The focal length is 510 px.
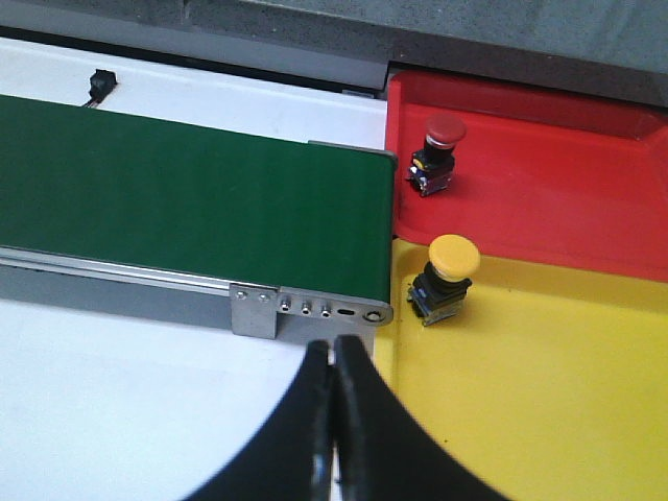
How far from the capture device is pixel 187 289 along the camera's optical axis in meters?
0.356

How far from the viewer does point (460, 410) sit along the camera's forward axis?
0.377 metres

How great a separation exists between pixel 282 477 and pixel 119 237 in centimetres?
32.8

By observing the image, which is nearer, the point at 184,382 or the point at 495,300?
the point at 184,382

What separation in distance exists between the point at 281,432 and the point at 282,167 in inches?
14.03

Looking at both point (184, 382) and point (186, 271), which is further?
point (184, 382)

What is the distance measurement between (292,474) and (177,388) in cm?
32.9

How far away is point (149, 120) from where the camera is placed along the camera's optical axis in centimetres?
43.6

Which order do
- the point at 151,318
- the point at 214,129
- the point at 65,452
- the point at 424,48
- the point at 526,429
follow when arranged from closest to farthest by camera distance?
the point at 65,452 → the point at 526,429 → the point at 151,318 → the point at 214,129 → the point at 424,48

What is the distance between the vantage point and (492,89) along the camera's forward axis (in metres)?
0.578

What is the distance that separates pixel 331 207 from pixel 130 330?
0.179m

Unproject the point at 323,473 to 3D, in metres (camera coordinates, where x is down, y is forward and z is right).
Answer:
(0.030, 0.067, -0.001)

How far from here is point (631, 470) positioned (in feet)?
1.185

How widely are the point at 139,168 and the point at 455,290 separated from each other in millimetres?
261

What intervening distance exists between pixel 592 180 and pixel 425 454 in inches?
21.99

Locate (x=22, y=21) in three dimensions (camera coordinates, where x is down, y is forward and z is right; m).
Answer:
(-0.246, 0.585, -0.349)

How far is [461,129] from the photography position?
462 mm

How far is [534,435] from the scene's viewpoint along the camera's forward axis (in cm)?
37.0

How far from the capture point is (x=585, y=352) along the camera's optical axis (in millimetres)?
417

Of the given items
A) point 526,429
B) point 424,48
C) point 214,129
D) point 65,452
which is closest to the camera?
point 65,452

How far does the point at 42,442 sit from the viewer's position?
0.337 meters

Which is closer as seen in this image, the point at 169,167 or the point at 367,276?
the point at 367,276

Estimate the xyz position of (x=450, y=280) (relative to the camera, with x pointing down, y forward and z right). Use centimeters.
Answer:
(3.0, 37.0, 8.6)
